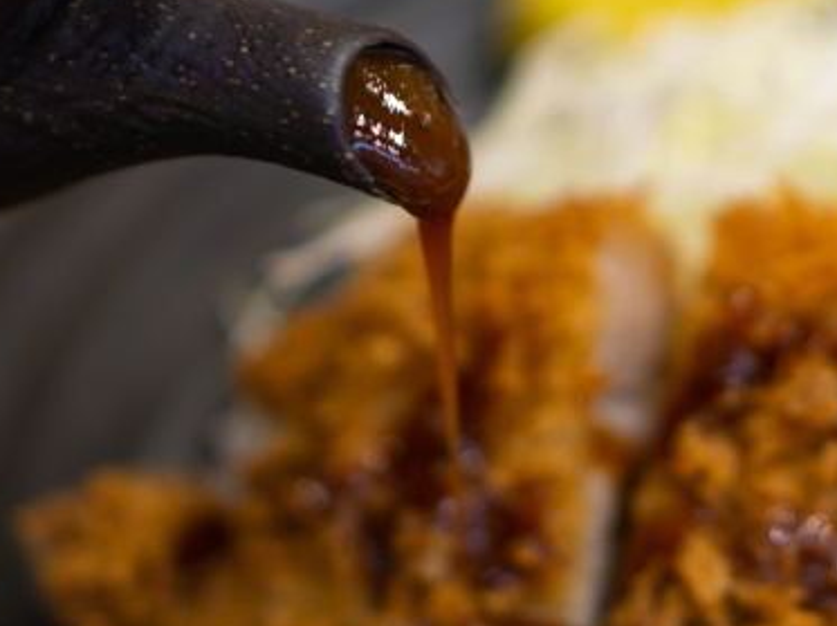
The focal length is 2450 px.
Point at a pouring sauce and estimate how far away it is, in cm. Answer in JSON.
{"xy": [416, 180], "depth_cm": 22.3}
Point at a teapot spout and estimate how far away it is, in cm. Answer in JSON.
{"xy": [162, 97], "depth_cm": 21.4}
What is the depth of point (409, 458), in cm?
28.8
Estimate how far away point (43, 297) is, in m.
0.33
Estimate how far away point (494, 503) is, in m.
0.28
